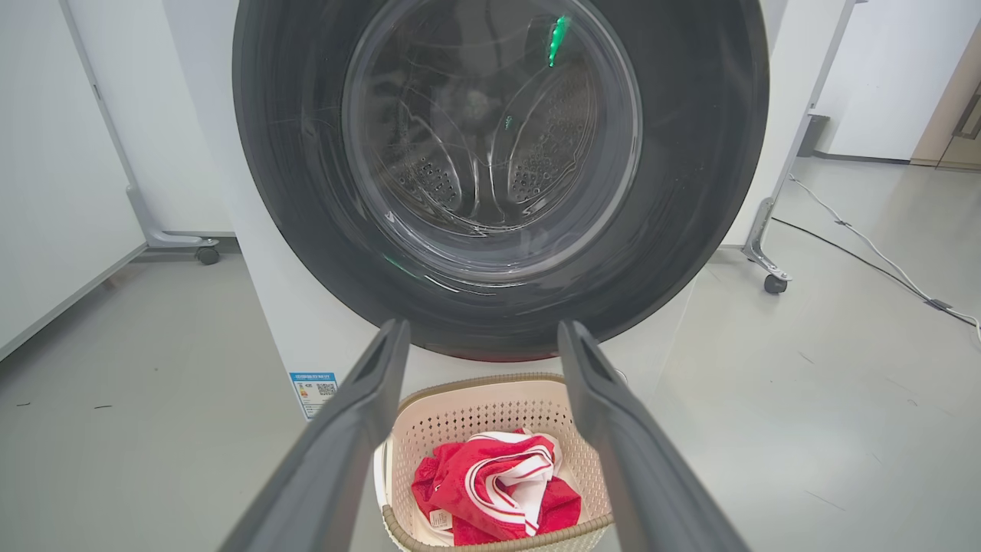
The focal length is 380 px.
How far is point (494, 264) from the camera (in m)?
0.458
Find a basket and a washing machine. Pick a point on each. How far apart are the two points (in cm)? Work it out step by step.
Basket: pixel (502, 403), depth ≈ 54.7 cm
Washing machine: pixel (485, 154), depth ≈ 42.2 cm
Offset across the image ≈ 31.7 cm
Depth offset = 54.7 − 42.2 = 12.5 cm
Straight-line distance = √(offset across the image² + depth offset²) = √(31.7² + 12.5²) = 34.1 cm
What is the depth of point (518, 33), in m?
0.332
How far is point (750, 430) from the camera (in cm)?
63.7
